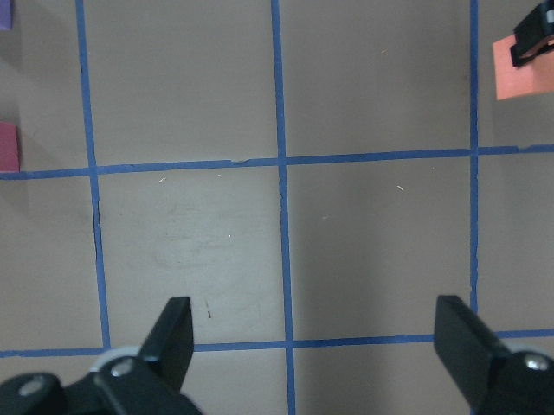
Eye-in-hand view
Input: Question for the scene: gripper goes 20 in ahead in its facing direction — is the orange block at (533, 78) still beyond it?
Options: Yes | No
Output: No
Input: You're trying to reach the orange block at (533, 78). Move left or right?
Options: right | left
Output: right
